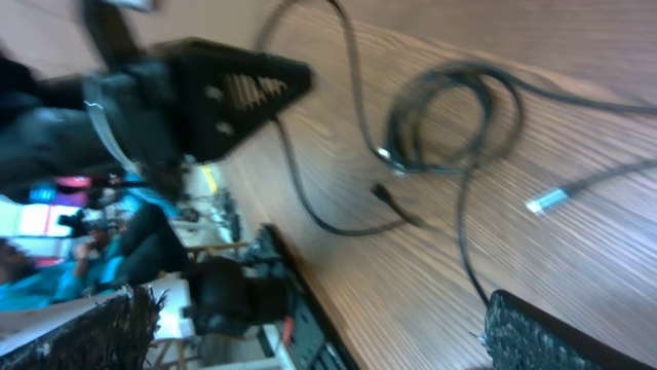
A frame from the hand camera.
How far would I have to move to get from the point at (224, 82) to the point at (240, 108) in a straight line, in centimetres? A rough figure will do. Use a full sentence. The distance separating the point at (224, 82) and the point at (240, 108) is roughly 2 cm.
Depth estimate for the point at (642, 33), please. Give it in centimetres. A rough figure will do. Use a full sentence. The z-distance from the camera to the point at (642, 33) is 24 cm.
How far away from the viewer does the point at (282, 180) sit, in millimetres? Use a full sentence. From the lens, the point at (282, 180) is about 599 mm away.
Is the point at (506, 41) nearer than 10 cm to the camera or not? no
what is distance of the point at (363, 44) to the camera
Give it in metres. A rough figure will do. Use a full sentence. The estimated depth of the point at (363, 44) from the camera is 0.48 m.
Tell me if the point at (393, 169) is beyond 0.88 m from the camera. no
